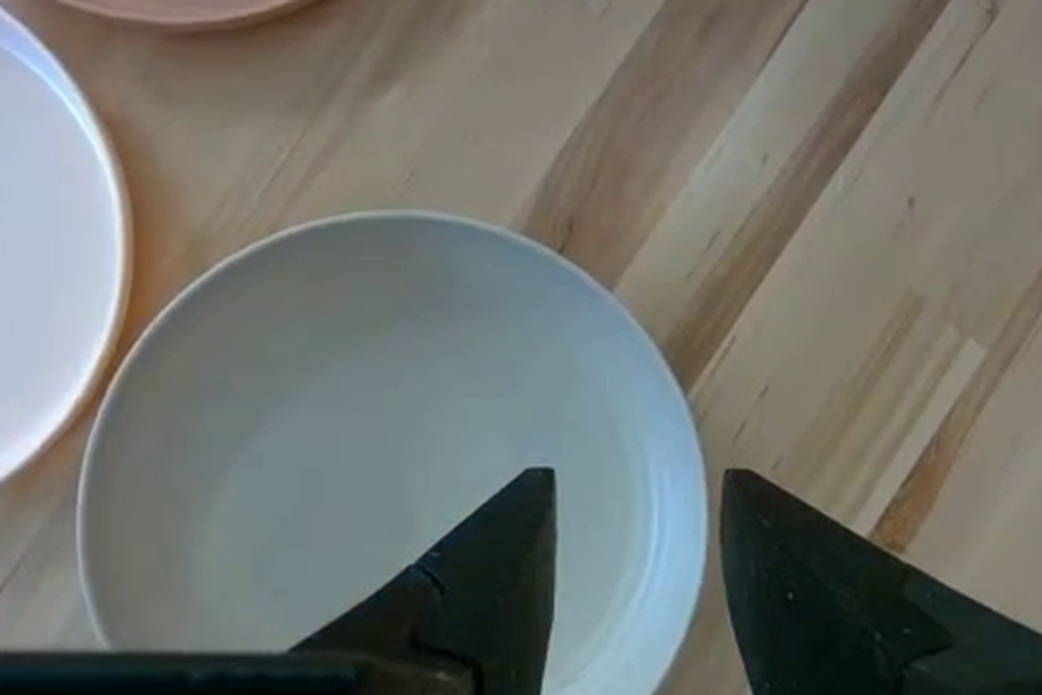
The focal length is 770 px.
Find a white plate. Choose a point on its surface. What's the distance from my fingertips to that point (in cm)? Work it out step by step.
Where the fingertips would meet: pixel (649, 505), depth ≈ 11.0 cm
White plate: pixel (327, 434), depth ≈ 27.3 cm
Forward = object depth - fingertip depth = 27.3 - 11.0 = 16.3 cm
Right of the fingertips ≈ -9.9 cm
Down from the fingertips ≈ 0.3 cm
Distance = √(forward² + right² + down²) = √(16.3² + (-9.9)² + 0.3²) = 19.1 cm
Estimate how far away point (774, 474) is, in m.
0.288
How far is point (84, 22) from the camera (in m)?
0.264
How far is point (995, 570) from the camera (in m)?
0.297
